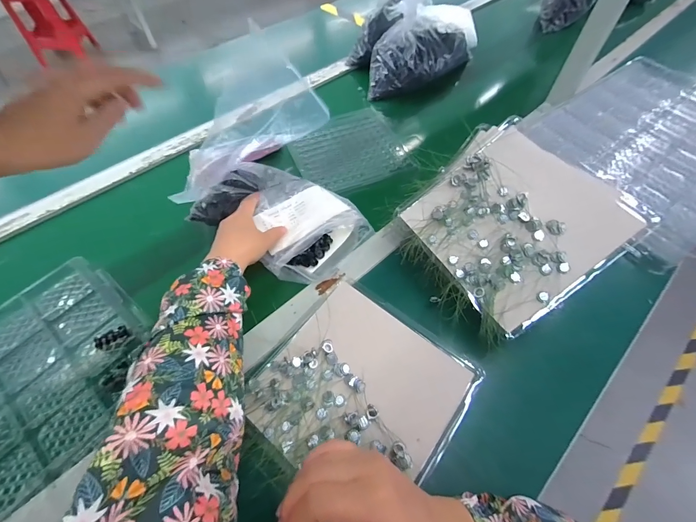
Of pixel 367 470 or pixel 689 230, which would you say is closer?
pixel 367 470

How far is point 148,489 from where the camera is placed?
0.597 feet

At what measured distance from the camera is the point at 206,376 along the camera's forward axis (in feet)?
0.836

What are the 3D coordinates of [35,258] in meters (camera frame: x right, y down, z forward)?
(-0.535, -0.005, 0.541)

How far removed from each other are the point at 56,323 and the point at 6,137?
27.7 centimetres

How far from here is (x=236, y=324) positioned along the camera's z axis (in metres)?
0.317

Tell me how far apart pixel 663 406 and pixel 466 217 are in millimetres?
1329

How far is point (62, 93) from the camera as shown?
10.54 inches

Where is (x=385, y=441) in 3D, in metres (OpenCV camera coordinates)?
(0.038, 0.183, 0.319)

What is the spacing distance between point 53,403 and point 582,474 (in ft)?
5.034

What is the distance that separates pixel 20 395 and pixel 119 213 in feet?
1.102

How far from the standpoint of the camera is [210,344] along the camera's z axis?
0.274 metres

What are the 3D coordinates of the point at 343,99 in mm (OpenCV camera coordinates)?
(-12, -426, 833)

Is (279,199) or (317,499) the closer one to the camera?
(317,499)

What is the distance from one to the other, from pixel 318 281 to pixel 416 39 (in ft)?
1.960

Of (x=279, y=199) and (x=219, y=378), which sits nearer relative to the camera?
(x=219, y=378)

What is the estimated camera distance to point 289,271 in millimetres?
439

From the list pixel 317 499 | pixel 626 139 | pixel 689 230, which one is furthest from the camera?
pixel 626 139

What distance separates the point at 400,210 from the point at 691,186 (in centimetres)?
47.9

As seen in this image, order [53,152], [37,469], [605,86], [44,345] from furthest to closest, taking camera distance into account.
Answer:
1. [605,86]
2. [44,345]
3. [37,469]
4. [53,152]

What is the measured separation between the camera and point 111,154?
5.062 feet

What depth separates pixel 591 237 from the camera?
0.482 m

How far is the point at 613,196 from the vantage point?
41.8cm
